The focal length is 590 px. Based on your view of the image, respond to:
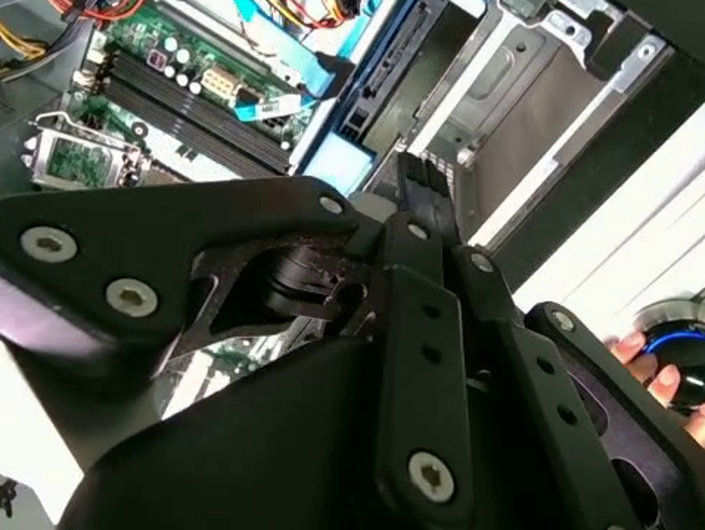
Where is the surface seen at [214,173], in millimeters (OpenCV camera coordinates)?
(-97, -65, 410)

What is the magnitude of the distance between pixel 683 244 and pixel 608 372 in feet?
1.145

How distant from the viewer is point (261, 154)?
0.386m

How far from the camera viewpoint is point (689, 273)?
417mm

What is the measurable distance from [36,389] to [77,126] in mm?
362

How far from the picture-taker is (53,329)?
0.225ft

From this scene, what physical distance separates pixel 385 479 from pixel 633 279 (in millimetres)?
419

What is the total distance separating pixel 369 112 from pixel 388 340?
155mm

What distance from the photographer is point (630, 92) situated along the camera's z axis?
187mm

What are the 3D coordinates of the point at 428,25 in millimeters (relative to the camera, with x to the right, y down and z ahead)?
(27, -84, 200)

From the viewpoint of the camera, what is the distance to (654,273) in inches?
16.61

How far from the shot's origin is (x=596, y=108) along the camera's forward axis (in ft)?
0.635

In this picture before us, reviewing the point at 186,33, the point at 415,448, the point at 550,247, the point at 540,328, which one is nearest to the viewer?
the point at 415,448

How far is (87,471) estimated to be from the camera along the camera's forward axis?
61 millimetres

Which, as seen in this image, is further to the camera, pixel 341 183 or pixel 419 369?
pixel 341 183

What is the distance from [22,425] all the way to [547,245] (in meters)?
0.189

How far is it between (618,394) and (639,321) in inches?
14.55

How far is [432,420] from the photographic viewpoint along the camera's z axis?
74 millimetres

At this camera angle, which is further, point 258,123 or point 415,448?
point 258,123

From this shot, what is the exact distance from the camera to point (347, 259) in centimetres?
11.4

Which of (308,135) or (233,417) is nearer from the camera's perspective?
(233,417)

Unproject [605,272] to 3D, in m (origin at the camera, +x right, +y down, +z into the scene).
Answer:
(0.188, 0.005, 0.428)

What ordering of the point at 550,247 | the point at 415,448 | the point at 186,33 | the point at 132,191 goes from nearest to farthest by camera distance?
the point at 415,448 < the point at 132,191 < the point at 550,247 < the point at 186,33
